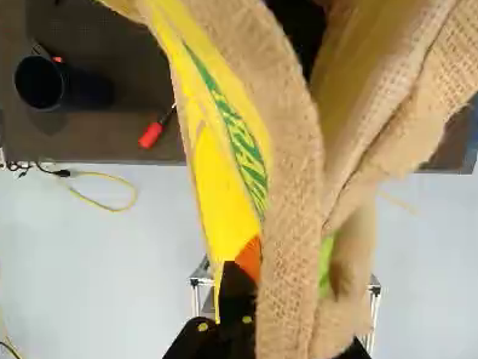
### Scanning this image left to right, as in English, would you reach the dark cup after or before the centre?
before

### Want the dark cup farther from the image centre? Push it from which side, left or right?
right

